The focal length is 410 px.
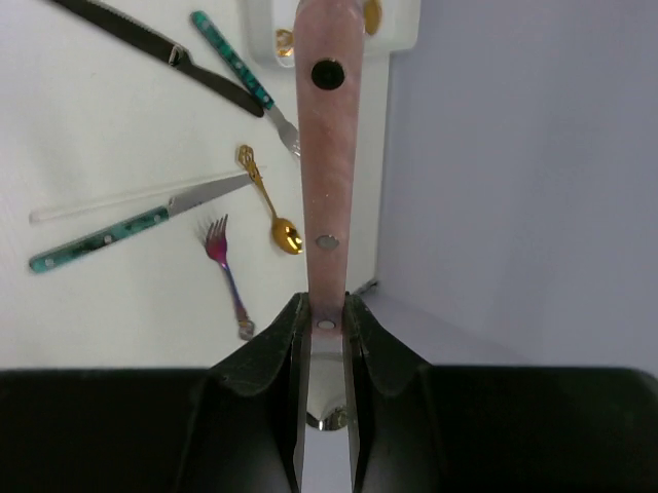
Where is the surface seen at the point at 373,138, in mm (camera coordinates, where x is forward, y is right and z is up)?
(609, 73, 160)

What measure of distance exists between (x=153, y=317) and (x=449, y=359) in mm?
457

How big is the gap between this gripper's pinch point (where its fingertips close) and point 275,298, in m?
0.409

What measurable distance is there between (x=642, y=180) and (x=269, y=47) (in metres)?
0.437

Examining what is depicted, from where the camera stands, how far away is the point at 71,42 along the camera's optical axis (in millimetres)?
281

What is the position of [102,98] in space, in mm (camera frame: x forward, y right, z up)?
(308, -171, 113)

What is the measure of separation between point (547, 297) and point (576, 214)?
13.2cm

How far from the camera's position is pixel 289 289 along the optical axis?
0.566 meters

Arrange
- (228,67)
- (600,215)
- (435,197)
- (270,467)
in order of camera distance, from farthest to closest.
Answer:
(435,197) → (600,215) → (228,67) → (270,467)

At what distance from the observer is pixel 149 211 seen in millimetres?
368

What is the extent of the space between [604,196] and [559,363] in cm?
26.4

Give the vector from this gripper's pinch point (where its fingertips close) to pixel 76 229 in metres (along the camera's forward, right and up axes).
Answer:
(0.175, -0.201, 0.033)

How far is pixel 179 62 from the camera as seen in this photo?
0.341 m

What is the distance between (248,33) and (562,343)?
1.923 ft

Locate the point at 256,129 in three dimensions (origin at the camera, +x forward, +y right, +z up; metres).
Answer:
(0.432, -0.074, 0.123)

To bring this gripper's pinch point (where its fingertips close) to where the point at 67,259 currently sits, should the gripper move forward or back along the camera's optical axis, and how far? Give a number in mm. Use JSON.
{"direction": "forward", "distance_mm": 173}

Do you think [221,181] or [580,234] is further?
[580,234]

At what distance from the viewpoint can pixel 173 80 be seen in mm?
346

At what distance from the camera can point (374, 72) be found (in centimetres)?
55.9

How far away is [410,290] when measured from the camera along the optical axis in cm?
74.5

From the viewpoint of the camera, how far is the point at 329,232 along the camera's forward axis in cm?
10.2

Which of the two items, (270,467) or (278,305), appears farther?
(278,305)

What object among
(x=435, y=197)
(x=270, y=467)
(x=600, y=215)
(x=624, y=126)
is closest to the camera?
(x=270, y=467)

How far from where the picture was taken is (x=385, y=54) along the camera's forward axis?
0.566 m

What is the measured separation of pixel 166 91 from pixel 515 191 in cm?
45.5

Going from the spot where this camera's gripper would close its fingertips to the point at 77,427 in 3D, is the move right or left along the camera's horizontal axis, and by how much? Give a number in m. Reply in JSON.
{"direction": "left", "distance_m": 0.019}

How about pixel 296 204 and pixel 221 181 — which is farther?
pixel 296 204
